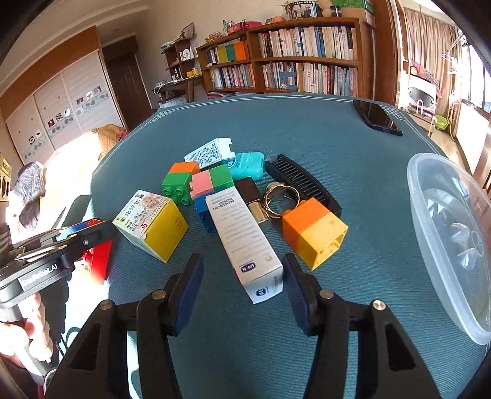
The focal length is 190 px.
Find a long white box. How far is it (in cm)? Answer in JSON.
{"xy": [244, 242], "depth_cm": 10.7}
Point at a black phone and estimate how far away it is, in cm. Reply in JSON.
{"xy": [377, 117], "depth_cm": 26.8}
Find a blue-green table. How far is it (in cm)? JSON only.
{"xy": [307, 129], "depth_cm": 27.0}
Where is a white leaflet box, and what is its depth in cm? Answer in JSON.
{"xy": [210, 152], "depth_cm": 19.4}
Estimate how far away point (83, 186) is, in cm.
31.2
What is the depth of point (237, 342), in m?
0.105
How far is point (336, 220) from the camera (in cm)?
12.0
